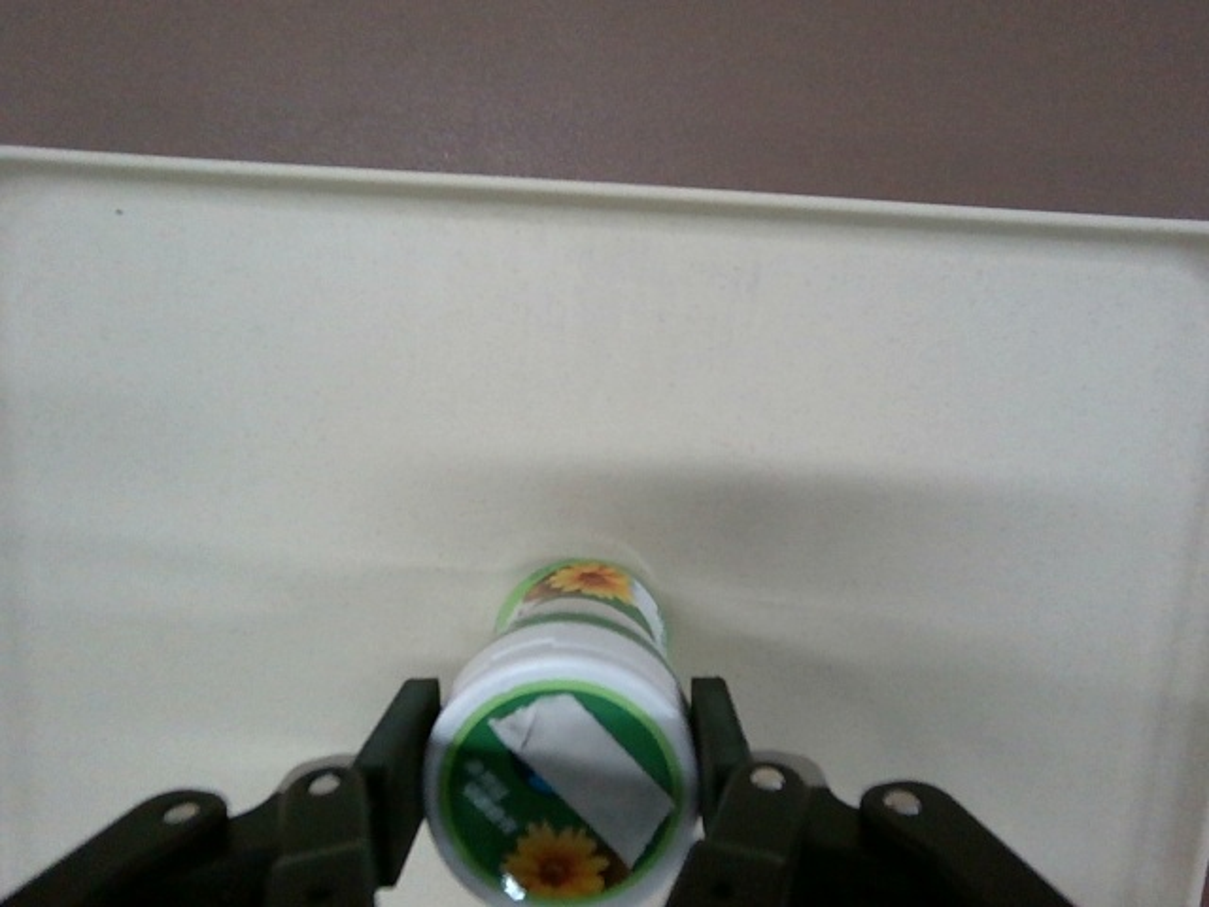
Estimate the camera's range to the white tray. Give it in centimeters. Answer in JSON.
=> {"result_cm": 21.7}
